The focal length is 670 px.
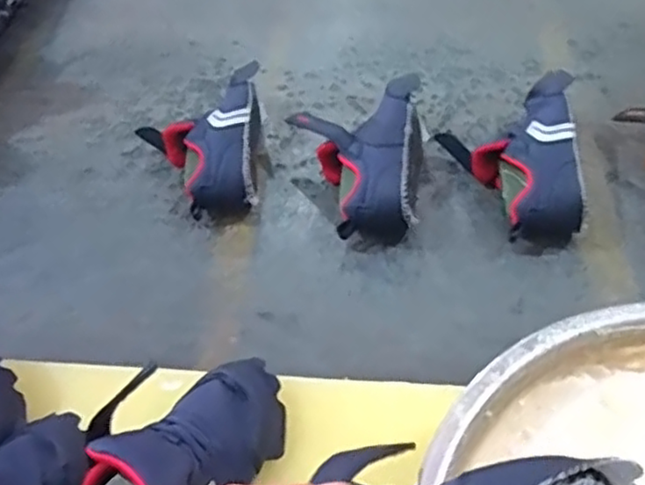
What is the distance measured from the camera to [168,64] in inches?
33.79

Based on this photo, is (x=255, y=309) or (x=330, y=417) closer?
(x=330, y=417)

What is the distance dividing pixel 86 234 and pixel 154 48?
1.021 ft

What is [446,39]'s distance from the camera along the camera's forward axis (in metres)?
0.871

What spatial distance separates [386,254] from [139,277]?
23.9 centimetres

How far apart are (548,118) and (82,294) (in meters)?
0.486

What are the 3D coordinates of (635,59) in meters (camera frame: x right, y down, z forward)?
(0.385, -0.225, 0.826)

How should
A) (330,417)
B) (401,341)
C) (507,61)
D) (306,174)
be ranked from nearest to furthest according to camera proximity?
1. (330,417)
2. (401,341)
3. (306,174)
4. (507,61)

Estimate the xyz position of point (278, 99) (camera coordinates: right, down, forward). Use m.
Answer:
(-0.054, -0.174, 0.817)

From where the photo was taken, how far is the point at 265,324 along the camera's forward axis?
605 mm

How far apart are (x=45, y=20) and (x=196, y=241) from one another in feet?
1.648

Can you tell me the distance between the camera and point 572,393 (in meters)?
0.423

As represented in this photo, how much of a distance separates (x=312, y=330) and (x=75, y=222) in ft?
0.942

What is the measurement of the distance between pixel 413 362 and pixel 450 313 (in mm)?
60

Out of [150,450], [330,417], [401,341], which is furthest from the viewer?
[401,341]

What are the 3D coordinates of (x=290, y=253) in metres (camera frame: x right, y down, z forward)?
(-0.032, 0.011, 0.659)

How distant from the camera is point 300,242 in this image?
667 mm

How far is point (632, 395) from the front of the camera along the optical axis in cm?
42.5

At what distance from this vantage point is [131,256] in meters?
0.666

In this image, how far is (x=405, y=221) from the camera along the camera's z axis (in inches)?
24.76

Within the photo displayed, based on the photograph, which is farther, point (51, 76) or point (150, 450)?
point (51, 76)

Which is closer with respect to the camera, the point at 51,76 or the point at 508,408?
the point at 508,408

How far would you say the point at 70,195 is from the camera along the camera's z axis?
0.727 metres
